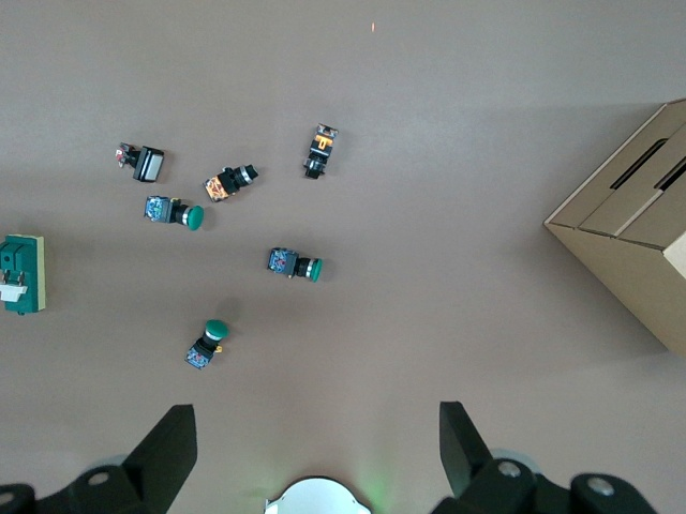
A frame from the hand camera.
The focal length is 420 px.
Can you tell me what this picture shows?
Several small electronic parts, some with round green caps, lie scattered on a plain grey surface, with a cardboard box at the right and dark gripper parts along the bottom edge.

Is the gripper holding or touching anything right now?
No, the gripper doesn't appear to be holding or touching anything.

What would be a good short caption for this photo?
Small electronic parts scattered before a gripper

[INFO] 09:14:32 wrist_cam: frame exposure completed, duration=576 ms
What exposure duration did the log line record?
The log recorded an exposure duration of 576 ms.

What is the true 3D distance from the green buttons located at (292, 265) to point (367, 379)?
Just about 23.6 cm.

